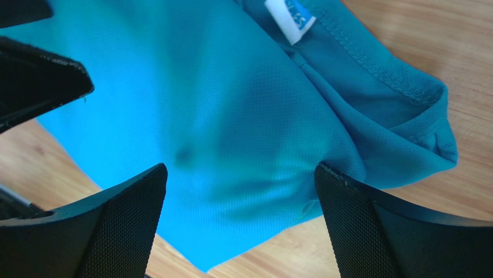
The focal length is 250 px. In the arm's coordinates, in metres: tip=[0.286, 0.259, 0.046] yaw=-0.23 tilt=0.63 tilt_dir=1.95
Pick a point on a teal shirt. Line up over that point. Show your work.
Teal shirt: pixel (221, 102)
Spot straight below the gripper: (242, 166)
Error right in the picture ≈ -0.010 m
Error up in the picture ≈ 0.039 m
Picture right, in the arm's axes = (cos(yaw), sin(yaw)) = (cos(-0.23), sin(-0.23)) = (0.974, -0.228)
Picture up, in the arm's axes = (-sin(yaw), cos(yaw)) = (0.228, 0.974)
Move = error right · picture right + error up · picture up = -0.010 · (0.974, -0.228) + 0.039 · (0.228, 0.974) = (-0.001, 0.040) m
New position = tip + move = (0.286, 0.259) + (-0.001, 0.040) = (0.285, 0.299) m
Length of the move = √((-0.001)² + 0.040²) = 0.040 m
Lined up already (within 0.02 m)? 0.040 ≥ 0.02, so no
